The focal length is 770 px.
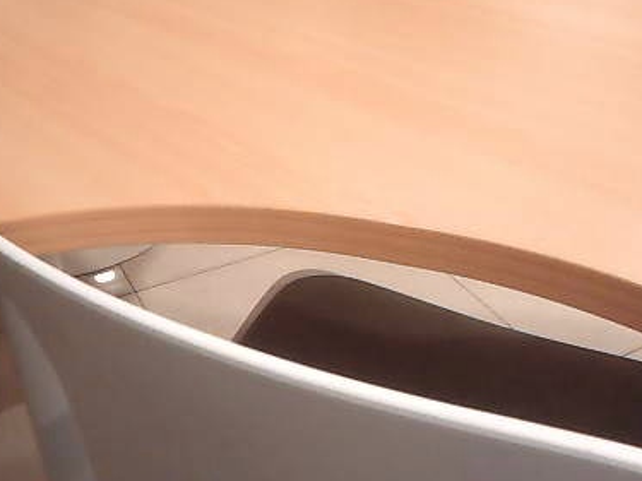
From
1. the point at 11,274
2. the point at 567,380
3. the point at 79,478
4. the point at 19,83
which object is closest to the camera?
the point at 11,274

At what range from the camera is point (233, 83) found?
0.541 m

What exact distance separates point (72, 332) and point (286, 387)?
9.1 cm

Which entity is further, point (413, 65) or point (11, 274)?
point (413, 65)

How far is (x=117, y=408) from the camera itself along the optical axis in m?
0.291

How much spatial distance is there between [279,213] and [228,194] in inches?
1.26

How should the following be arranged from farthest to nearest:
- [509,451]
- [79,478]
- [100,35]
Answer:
[79,478] > [100,35] > [509,451]

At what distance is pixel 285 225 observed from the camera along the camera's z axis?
1.328ft

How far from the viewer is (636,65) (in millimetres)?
563

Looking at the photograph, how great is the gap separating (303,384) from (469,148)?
281 millimetres

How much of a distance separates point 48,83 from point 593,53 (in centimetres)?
39.3

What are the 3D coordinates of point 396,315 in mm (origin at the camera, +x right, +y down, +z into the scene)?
(73, 73, 754)

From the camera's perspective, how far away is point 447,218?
39.5 cm

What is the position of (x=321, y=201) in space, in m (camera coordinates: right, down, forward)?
(0.000, -0.021, 0.409)

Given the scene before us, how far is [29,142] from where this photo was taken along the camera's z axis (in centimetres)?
46.3

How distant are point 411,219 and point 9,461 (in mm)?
1046

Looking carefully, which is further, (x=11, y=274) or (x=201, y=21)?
(x=201, y=21)

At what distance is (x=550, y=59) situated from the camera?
0.577 m

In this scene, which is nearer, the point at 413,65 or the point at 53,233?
the point at 53,233

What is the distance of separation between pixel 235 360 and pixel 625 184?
0.285m

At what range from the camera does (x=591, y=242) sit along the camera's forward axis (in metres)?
0.378

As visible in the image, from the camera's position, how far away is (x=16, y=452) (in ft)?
4.026

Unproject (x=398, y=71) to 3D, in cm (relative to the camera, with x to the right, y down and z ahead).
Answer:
(5.5, -12.1, 55.8)
